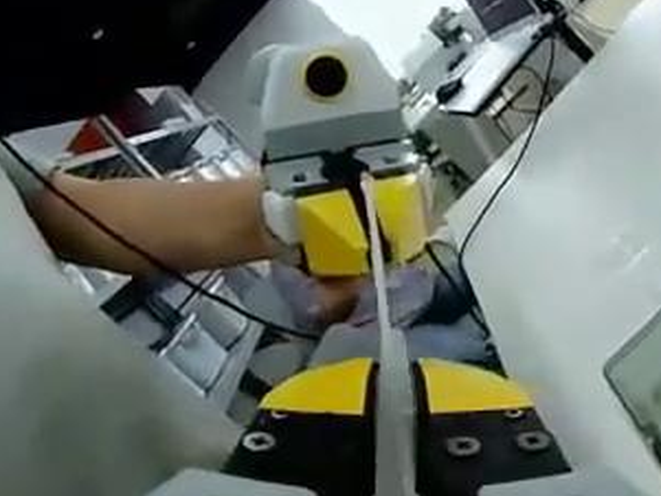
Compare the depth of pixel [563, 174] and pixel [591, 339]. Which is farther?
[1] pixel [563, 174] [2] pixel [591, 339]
[1]
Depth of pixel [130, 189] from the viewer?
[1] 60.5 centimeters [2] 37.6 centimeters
[2]
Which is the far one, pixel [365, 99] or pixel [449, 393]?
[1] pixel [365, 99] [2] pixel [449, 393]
[1]
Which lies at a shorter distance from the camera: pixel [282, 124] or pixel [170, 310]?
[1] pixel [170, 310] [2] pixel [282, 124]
[2]
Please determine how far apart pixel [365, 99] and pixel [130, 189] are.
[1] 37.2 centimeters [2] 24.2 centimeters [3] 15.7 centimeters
[2]
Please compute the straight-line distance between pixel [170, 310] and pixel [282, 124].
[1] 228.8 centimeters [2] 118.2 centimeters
[1]
